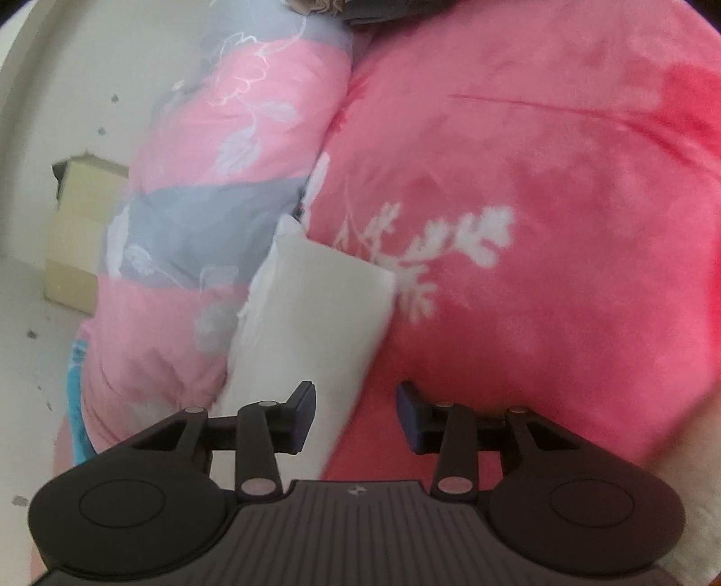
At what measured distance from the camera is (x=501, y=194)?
134 millimetres

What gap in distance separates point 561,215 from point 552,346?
49 mm

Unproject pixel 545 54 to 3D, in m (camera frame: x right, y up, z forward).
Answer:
(0.102, 0.138, 0.124)

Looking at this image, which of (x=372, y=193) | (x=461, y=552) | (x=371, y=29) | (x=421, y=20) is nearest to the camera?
(x=461, y=552)

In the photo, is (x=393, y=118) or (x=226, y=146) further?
(x=226, y=146)

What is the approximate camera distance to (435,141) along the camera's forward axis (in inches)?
7.55

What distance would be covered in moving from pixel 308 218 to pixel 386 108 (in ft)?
0.511

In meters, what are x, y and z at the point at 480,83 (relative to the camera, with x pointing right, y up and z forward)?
(0.076, 0.140, 0.167)

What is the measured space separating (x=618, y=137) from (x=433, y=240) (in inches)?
4.09

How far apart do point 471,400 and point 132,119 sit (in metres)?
2.775

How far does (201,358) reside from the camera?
451 millimetres

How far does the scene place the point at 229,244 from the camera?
15.35 inches

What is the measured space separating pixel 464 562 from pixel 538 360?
0.264 ft

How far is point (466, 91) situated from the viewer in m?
0.178

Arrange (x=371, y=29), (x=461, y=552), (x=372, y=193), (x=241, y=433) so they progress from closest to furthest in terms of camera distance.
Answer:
(x=461, y=552), (x=241, y=433), (x=372, y=193), (x=371, y=29)

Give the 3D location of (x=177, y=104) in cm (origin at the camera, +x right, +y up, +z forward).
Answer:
(-28.8, 32.4, 41.0)

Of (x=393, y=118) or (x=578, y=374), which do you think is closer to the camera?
(x=578, y=374)

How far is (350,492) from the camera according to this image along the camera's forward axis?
0.189ft

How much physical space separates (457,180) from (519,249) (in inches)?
2.43

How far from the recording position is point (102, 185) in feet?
5.339

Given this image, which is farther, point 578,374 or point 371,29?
point 371,29

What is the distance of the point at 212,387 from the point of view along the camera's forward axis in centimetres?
49.6

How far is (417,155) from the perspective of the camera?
20.3 cm
